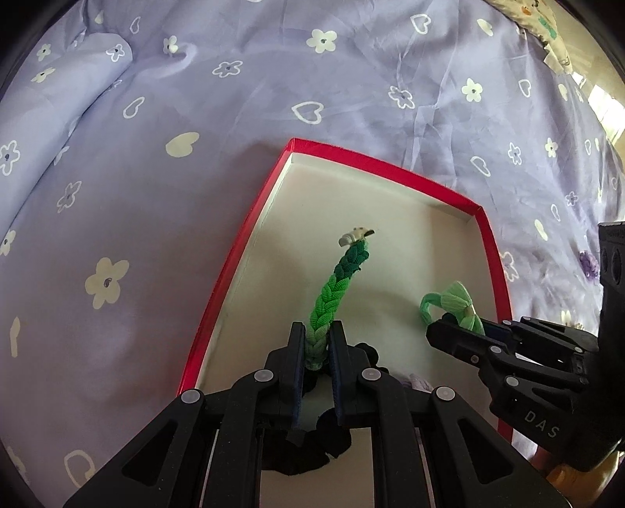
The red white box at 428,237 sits 20cm from the camera.
